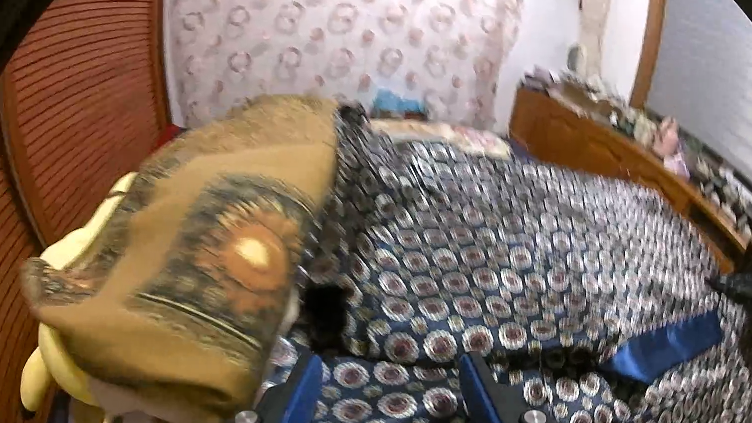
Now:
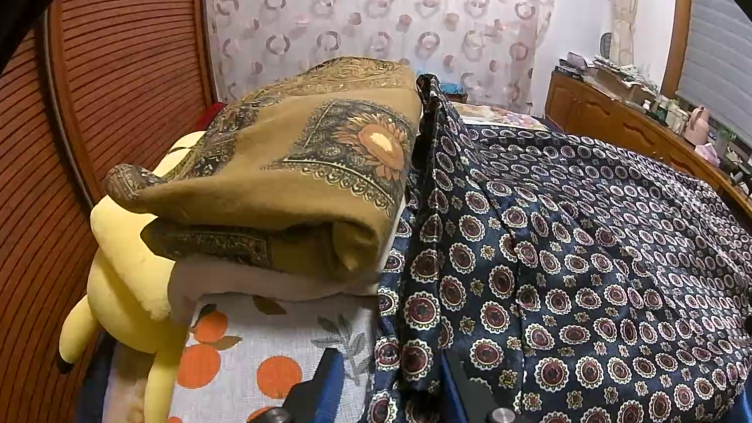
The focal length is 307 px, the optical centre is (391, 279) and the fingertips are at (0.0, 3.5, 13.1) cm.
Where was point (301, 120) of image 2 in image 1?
[179, 215]
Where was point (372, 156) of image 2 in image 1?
[233, 283]
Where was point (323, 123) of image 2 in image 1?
[191, 227]
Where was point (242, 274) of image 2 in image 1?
[137, 400]
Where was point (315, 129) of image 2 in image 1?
[183, 236]
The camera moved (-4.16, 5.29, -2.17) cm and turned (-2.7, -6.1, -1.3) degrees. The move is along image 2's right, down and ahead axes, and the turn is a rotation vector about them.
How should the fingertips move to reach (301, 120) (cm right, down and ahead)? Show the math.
Match in image 1: (179, 215)
Lens distortion: too large to triangulate
Depth ≈ 16.2 cm
Right of the camera ≈ -5.4 cm
Down from the camera ≈ -9.6 cm
Offset = (right, down, depth) - fingertips = (-5.4, -9.6, 16.2) - (0.0, 3.5, 13.1) = (-5.4, -13.1, 3.1) cm
Is that point where the fingertips would close? no
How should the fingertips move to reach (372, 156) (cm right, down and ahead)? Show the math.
Match in image 1: (233, 283)
Lens distortion: noticeable, but triangulation still works here
Corrected for the turn = (233, 283) rotated by (2.7, 6.1, 1.3) degrees = (272, 266)
Parallax in y = 266 - 156 = 110 px
Pixels from centre = 266 - 279 = -13 px
Depth = (focal length × move down - pixels from centre × move ahead) / parallax = (307 × 5.29 - (-13) × (-2.17)) / 110 = (1624.03 - 28.21) / 110 = 1595.82 / 110 = 14.5 cm
Right of the camera ≈ -0.9 cm
Down from the camera ≈ -6.1 cm
Offset = (right, down, depth) - fingertips = (-0.9, -6.1, 14.5) - (0.0, 3.5, 13.1) = (-0.9, -9.6, 1.4) cm
Is that point where the fingertips would close? no
